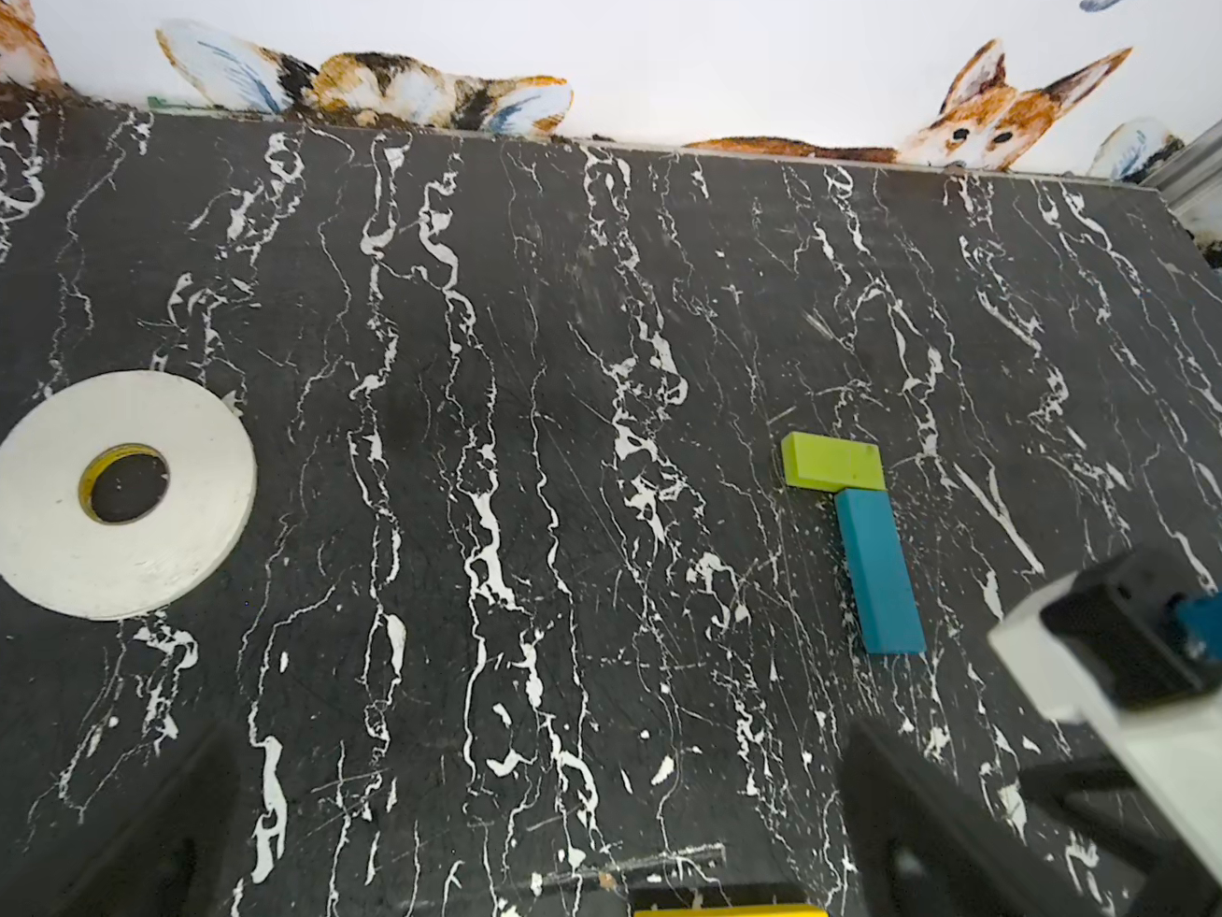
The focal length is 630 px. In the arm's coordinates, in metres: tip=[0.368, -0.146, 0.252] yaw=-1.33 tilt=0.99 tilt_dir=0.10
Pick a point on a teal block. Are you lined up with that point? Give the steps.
Teal block: at (868, 519)
Going straight down, the gripper lands at: (433, 766)
Error right in the picture ≈ 0.248 m
Error up in the picture ≈ 0.122 m
Picture right, in the arm's axes = (cos(yaw), sin(yaw)) = (cos(-1.33), sin(-1.33)) = (0.238, -0.971)
Picture up, in the arm's axes = (-sin(yaw), cos(yaw)) = (0.971, 0.238)
Move = error right · picture right + error up · picture up = 0.248 · (0.238, -0.971) + 0.122 · (0.971, 0.238) = (0.177, -0.212) m
Goal = tip + move = (0.368, -0.146) + (0.177, -0.212) = (0.545, -0.358) m
Distance to move = √(0.177² + (-0.212)²) = 0.276 m
Lined up (within 0.02 m)? 0.276 ≥ 0.02, so no
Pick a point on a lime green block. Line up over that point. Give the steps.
Lime green block: at (824, 465)
Going straight down, the gripper lands at: (433, 766)
Error right in the picture ≈ 0.227 m
Error up in the picture ≈ 0.154 m
Picture right, in the arm's axes = (cos(yaw), sin(yaw)) = (cos(-1.33), sin(-1.33)) = (0.238, -0.971)
Picture up, in the arm's axes = (-sin(yaw), cos(yaw)) = (0.971, 0.238)
Move = error right · picture right + error up · picture up = 0.227 · (0.238, -0.971) + 0.154 · (0.971, 0.238) = (0.204, -0.184) m
Goal = tip + move = (0.368, -0.146) + (0.204, -0.184) = (0.572, -0.330) m
Distance to move = √(0.204² + (-0.184)²) = 0.275 m
Lined up before the move (within 0.02 m)? 0.275 ≥ 0.02, so no
